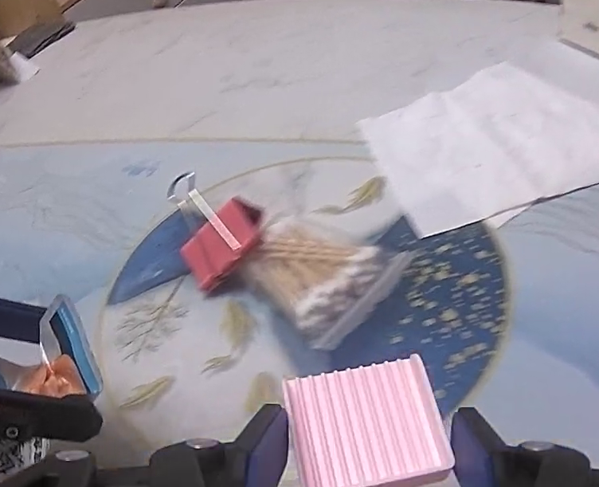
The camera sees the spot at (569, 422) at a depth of 25 cm.
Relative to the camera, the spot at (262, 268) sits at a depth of 34 cm.
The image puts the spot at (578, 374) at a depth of 27 cm.
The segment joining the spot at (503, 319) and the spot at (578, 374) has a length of 5 cm.
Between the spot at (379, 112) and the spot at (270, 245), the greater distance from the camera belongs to the spot at (379, 112).
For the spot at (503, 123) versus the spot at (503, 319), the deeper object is the spot at (503, 123).
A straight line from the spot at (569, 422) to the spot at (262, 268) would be 19 cm long.
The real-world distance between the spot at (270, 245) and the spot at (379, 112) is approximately 18 cm.
